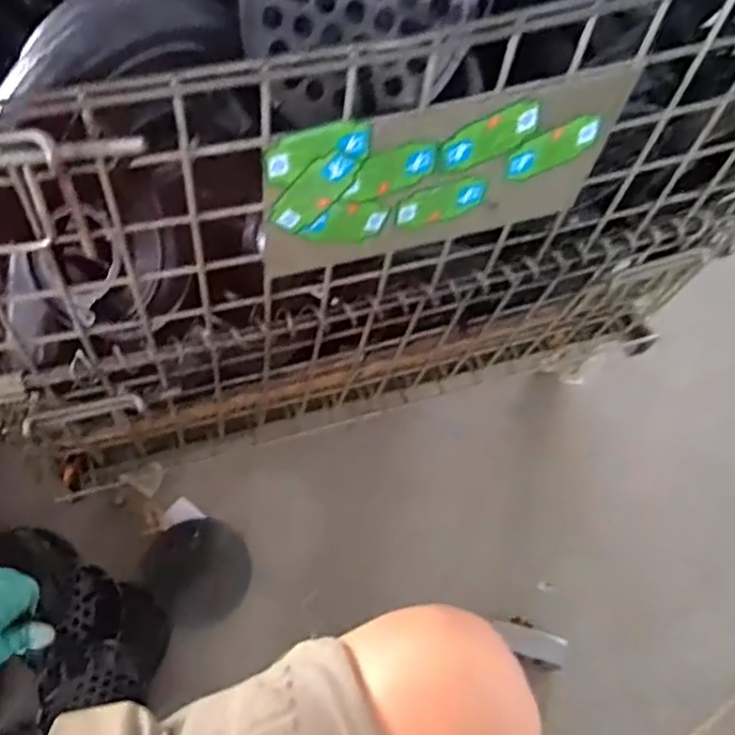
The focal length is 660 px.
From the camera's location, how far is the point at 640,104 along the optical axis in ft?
1.815

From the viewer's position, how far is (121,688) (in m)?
0.694

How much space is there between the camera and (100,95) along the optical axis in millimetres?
347

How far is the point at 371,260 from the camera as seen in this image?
1.756ft

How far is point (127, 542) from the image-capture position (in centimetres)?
83.2

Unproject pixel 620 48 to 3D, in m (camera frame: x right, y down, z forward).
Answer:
(0.168, -0.222, 0.529)

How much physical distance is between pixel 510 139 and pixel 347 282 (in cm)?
15.4

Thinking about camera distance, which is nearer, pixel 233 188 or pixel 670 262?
pixel 233 188

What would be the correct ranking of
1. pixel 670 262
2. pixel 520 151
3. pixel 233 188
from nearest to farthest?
pixel 520 151, pixel 233 188, pixel 670 262

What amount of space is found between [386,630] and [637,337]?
68.3 centimetres

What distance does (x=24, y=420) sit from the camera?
553 millimetres

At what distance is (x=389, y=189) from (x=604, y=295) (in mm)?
388

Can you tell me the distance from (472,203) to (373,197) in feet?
0.277

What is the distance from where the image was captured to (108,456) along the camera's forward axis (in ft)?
2.447

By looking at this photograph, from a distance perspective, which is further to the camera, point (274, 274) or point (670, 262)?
point (670, 262)

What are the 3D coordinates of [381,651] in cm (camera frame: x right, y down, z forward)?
(0.4, 15.9, 36.3)

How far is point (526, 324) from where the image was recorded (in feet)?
2.583

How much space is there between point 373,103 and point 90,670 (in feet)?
2.099

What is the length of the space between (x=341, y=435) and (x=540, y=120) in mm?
512

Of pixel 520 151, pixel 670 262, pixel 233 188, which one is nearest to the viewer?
pixel 520 151

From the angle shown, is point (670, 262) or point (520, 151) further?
point (670, 262)

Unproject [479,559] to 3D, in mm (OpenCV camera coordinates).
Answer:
(135, 257, 890)

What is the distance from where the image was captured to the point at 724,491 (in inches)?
40.08
